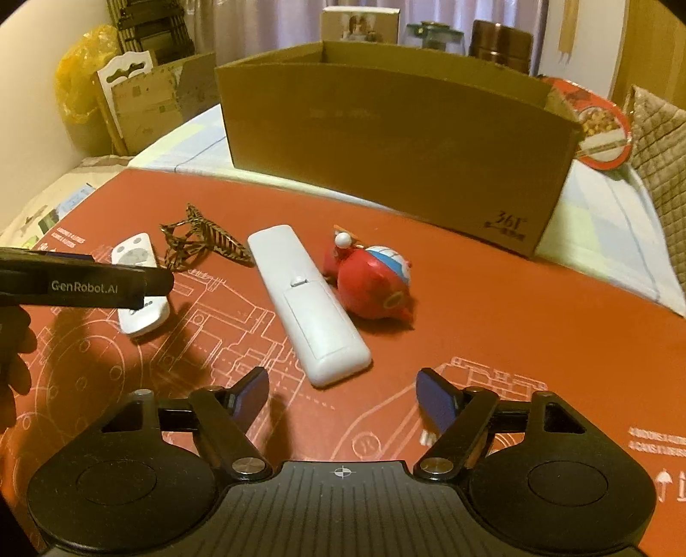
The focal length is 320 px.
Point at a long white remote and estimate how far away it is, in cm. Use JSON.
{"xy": [329, 348], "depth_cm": 17.4}
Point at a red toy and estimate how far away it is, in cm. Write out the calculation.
Pixel: (370, 279)
Edge pixels: (358, 315), (384, 246)
Size in pixels = √((384 - 358)² + (315 - 246)²) = 74 px
Real size ≈ 4.3 cm
Depth = focal length × real size / size in pixels = 320 × 4.3 / 74 = 18.6 cm
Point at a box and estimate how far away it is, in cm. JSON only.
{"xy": [463, 144], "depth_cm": 20.3}
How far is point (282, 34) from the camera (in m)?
1.155
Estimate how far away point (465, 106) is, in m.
0.180
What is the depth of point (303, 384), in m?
0.177
